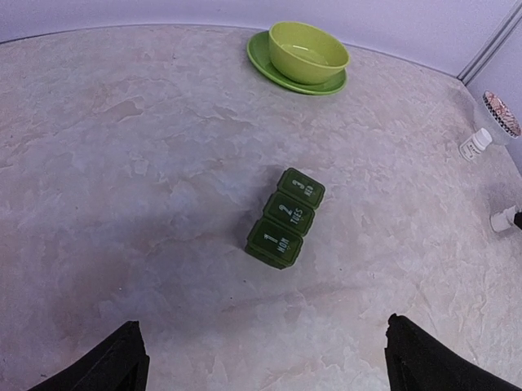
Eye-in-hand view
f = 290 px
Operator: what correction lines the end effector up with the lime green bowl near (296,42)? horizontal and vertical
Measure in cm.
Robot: Right by 5.1 centimeters, up by 12.2 centimeters.
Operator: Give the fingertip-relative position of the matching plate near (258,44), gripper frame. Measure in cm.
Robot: Left by 0.5 centimeters, up by 11.7 centimeters, forward by 36.5 centimeters.
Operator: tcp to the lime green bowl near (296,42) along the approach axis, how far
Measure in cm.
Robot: About 37.5 centimeters.
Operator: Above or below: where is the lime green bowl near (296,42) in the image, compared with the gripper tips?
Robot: Above.
